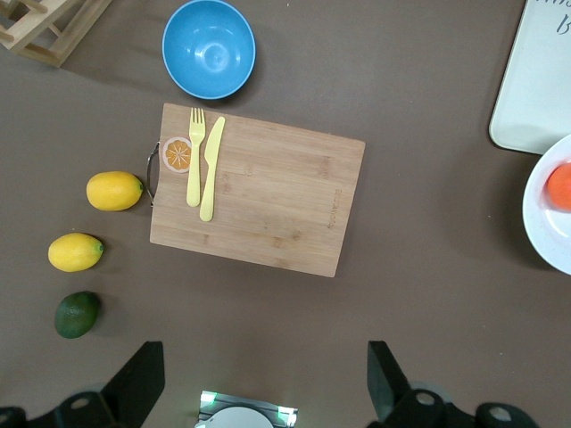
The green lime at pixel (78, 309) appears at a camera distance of 59cm.
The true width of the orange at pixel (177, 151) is 5cm.
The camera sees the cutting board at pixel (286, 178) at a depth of 57cm.
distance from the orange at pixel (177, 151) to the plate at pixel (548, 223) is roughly 63cm
